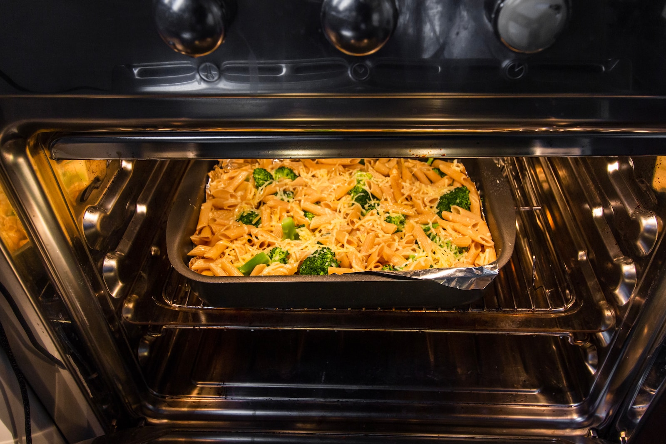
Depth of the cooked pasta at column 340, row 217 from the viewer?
~64.9 centimeters.
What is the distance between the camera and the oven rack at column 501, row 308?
~60.8 centimeters.
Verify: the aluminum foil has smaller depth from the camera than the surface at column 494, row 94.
No.
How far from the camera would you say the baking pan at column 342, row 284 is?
~55.3 centimeters.
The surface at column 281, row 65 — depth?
~40.1 centimeters.
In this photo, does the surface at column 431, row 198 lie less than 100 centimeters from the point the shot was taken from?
Yes.
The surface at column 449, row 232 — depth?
~62.7 centimeters.
